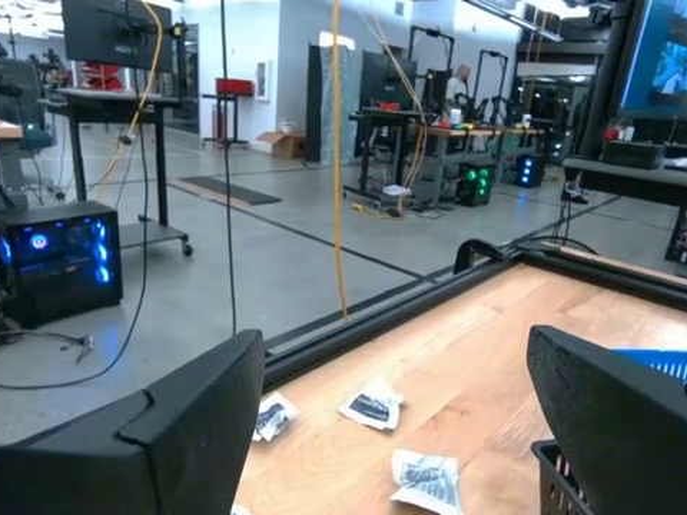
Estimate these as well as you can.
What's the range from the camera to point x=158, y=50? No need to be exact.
around 213 centimeters
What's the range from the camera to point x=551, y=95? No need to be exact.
around 434 centimeters
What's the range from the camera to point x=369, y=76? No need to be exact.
around 371 centimeters
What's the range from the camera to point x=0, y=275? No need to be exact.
around 175 centimeters
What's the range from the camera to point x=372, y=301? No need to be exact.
around 212 centimeters
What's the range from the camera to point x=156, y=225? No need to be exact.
around 246 centimeters
